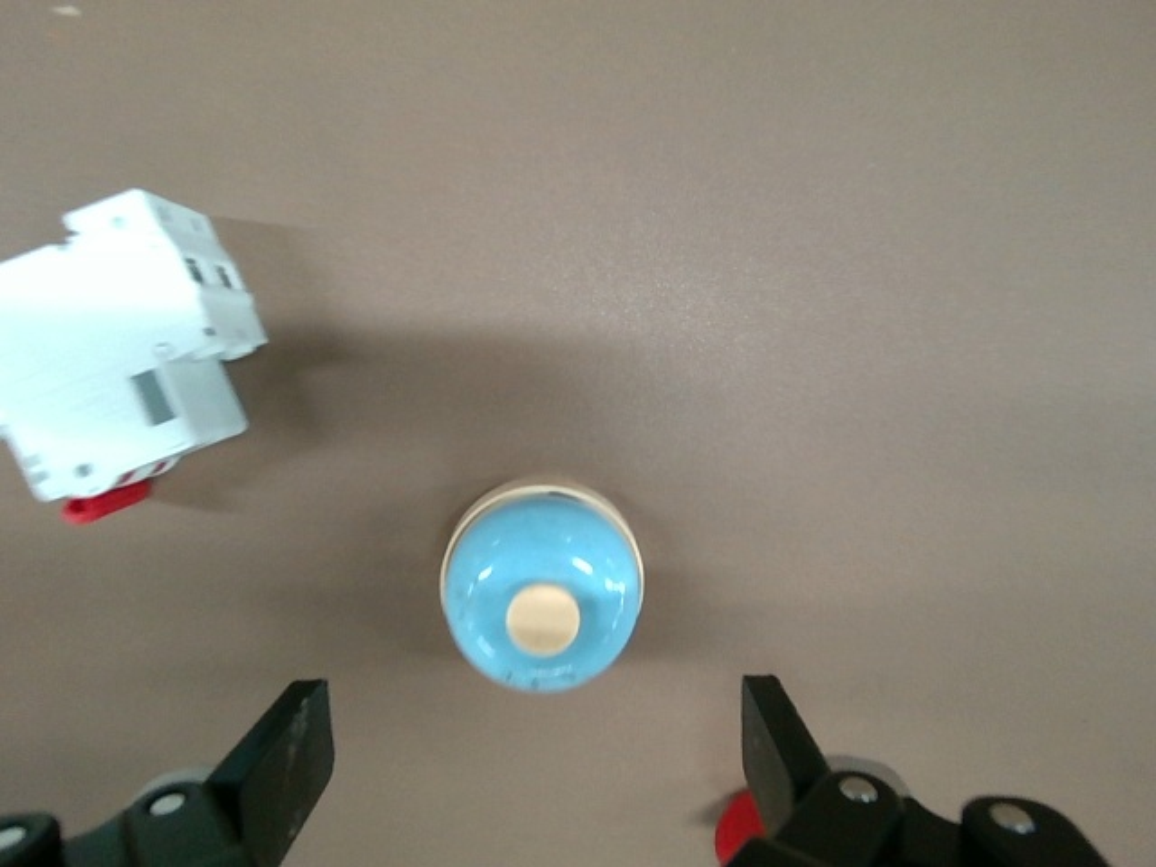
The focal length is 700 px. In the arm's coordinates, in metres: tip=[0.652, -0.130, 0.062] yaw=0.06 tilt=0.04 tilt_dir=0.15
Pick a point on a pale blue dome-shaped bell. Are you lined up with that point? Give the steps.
Pale blue dome-shaped bell: pixel (544, 560)
Where the gripper would land: (536, 645)
Gap right in the picture ≈ 0.002 m
Gap up in the picture ≈ 0.022 m
Picture right, in the arm's axes = (cos(yaw), sin(yaw)) = (cos(0.06), sin(0.06)) = (0.998, 0.060)
Picture up, in the arm's axes = (-sin(yaw), cos(yaw)) = (-0.060, 0.998)
Move = gap right × picture right + gap up × picture up = 0.002 × (0.998, 0.060) + 0.022 × (-0.060, 0.998) = (0.001, 0.022) m
Goal = tip + move = (0.652, -0.130) + (0.001, 0.022) = (0.653, -0.108) m
Distance to move = √(0.001² + 0.022²) = 0.022 m
Lined up (within 0.02 m)? 0.022 ≥ 0.02, so no
